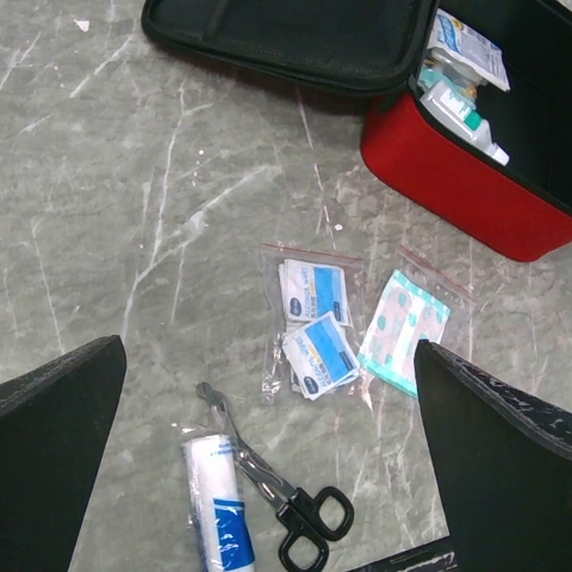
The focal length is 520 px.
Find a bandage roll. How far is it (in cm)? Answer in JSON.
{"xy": [217, 505], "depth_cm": 30.2}
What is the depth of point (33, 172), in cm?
35.1
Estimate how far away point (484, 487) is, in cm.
9.6
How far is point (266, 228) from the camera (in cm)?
40.8
